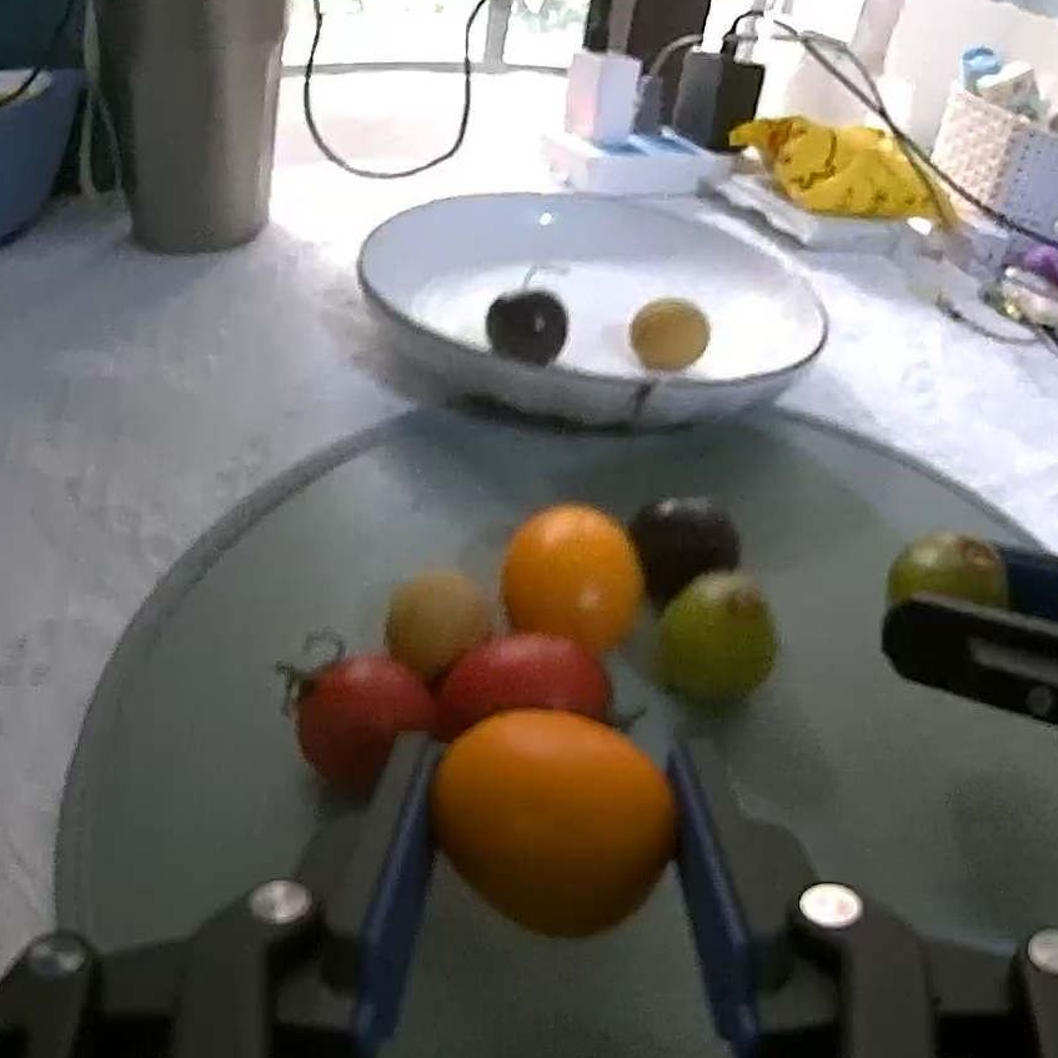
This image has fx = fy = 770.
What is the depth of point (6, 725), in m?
0.144
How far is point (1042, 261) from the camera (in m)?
0.398
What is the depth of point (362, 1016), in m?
0.066
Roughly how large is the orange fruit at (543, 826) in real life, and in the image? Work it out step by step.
True size ~ 3.2 cm
Edge pixels: (479, 898), (626, 736)
Size in the image = sqrt((626 - 479)**2 + (898 - 736)**2) = 219 px
